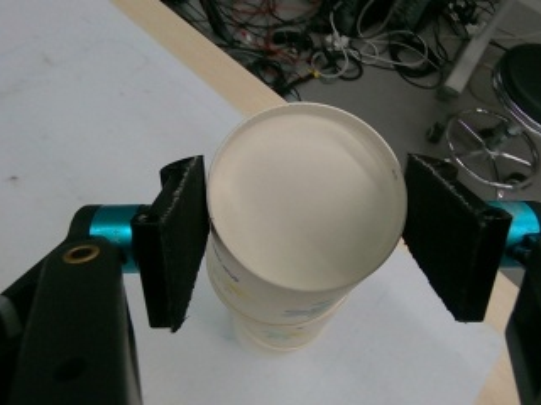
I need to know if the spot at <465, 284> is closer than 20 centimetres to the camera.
yes
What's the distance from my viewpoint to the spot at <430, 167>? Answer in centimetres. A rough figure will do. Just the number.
9
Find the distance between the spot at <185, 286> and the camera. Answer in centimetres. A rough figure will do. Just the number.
9
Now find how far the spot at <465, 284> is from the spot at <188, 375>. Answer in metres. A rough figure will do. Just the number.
0.30
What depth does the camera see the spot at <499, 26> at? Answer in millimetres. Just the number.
1680
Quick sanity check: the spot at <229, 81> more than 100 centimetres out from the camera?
no
